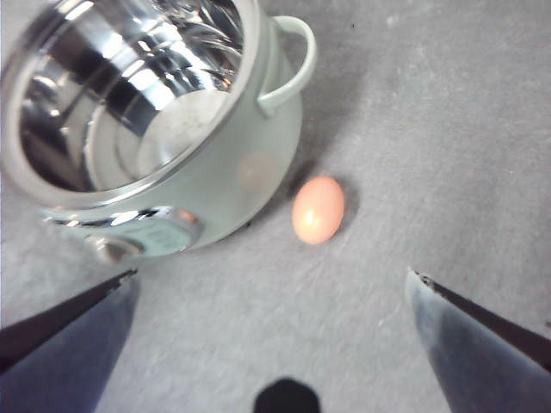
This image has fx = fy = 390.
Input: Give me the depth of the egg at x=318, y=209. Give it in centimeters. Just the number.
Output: 31.5
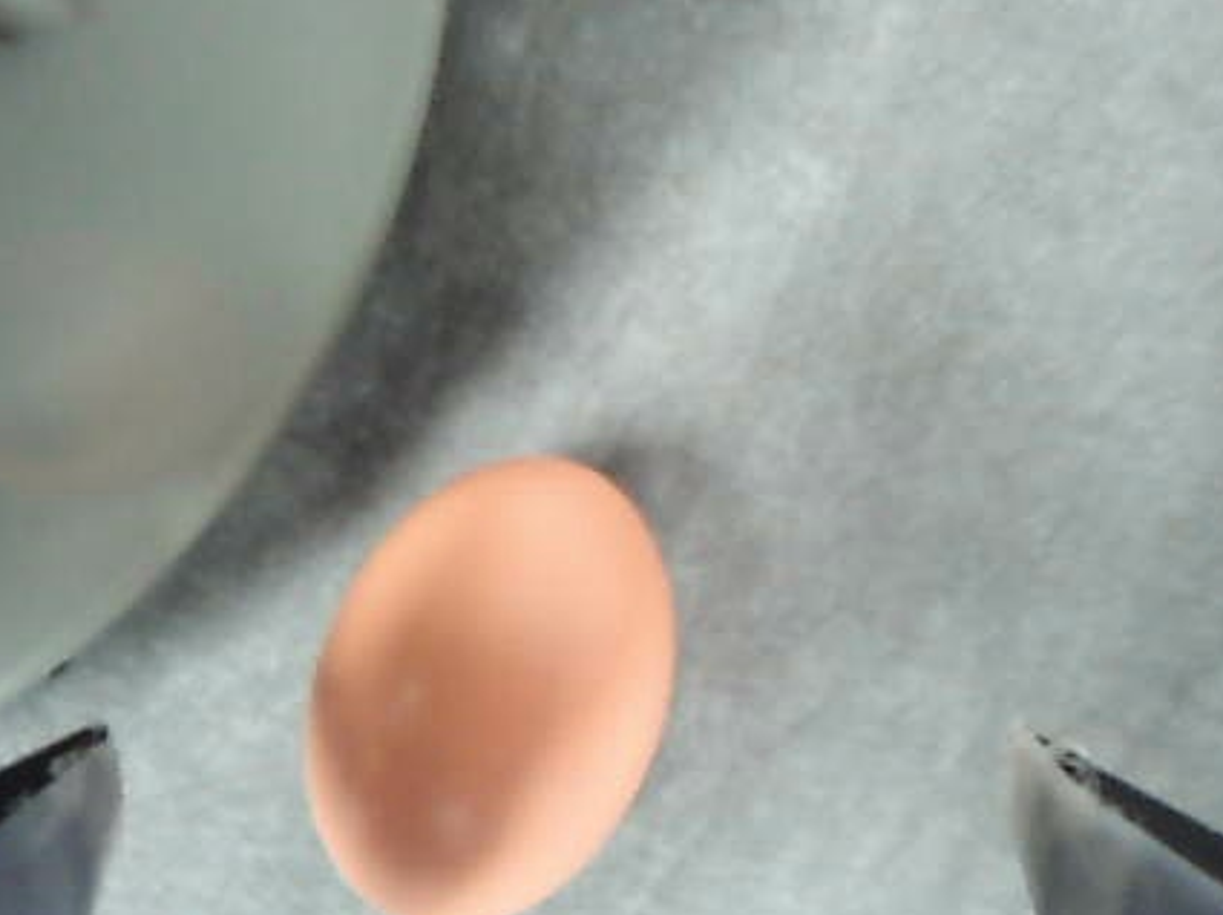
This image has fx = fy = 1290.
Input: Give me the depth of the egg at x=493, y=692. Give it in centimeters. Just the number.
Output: 14.8
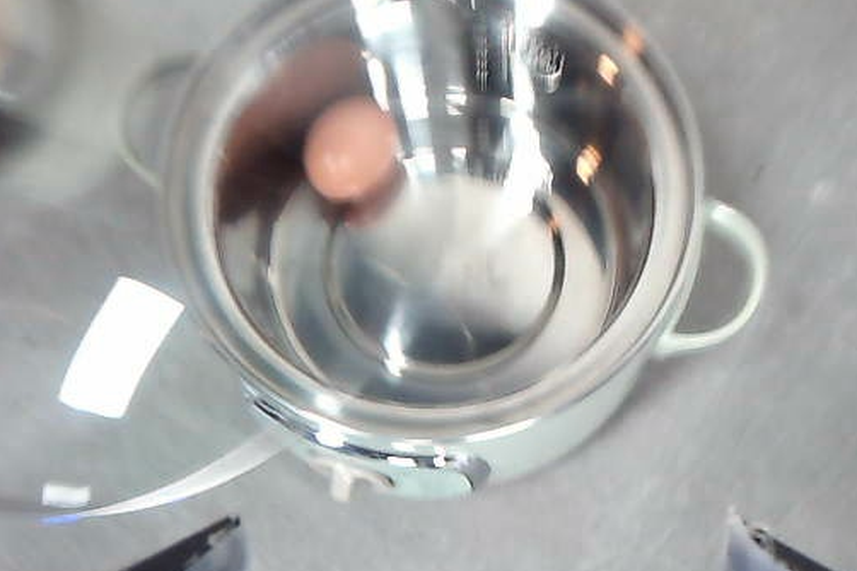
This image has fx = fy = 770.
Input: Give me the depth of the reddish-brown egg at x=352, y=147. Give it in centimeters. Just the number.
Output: 39.7
